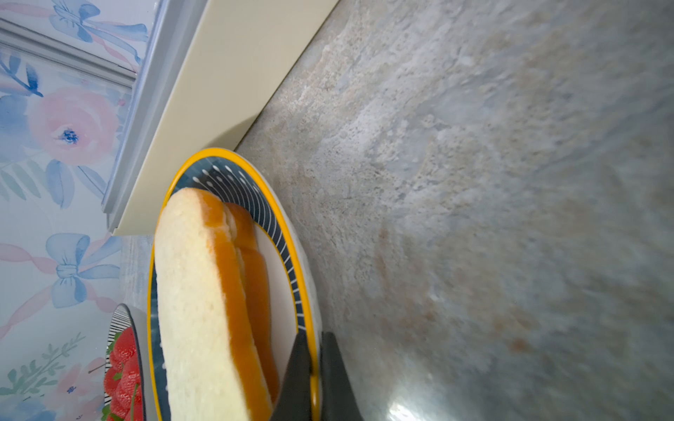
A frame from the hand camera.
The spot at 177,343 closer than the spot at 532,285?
no
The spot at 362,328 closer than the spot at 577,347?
no
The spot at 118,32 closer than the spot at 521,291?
no
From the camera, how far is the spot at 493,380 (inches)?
approx. 3.1 inches
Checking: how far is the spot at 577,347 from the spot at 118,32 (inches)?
approx. 23.5 inches
